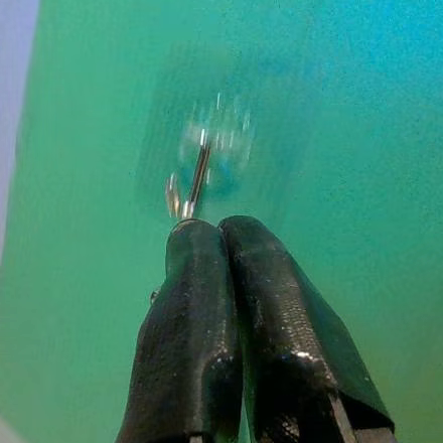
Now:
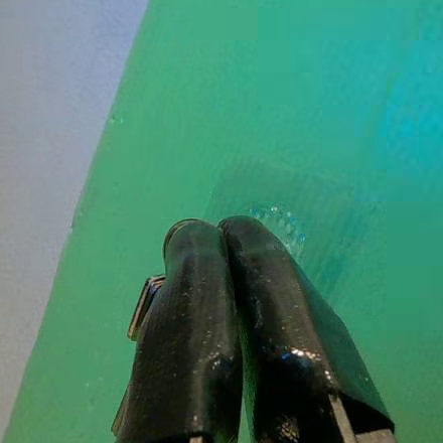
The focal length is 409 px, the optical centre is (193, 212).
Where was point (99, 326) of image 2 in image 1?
[57, 257]
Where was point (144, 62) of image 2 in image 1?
out of view
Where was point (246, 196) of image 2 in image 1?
[189, 87]
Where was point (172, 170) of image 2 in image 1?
[109, 72]
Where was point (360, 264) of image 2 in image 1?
[319, 141]
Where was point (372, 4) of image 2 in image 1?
out of view
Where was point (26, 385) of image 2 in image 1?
out of view
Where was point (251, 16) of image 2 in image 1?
out of view
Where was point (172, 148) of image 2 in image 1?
[106, 47]
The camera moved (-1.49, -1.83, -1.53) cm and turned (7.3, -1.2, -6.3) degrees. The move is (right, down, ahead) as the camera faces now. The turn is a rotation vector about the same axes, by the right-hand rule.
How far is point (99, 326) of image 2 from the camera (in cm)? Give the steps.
Same point in image 1: (57, 257)
Lens distortion: small
With the camera's turn undone = (57, 257) rotated by (-7.3, 1.2, 6.3) degrees = (57, 295)
Parallax in x = 57 - 99 = -42 px
Pixels from centre = 57 - 193 = -136 px
Depth = (focal length * move right - pixels from centre * move ahead) / parallax = (409 * (-1.49) - (-136) * (-1.53)) / (-42) = (-609.41 - 208.08) / (-42) = -817.49 / (-42) = 19.5 cm
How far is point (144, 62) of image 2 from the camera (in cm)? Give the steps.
Same point in image 1: out of view, so can't triangulate
Estimated depth: about 19.4 cm
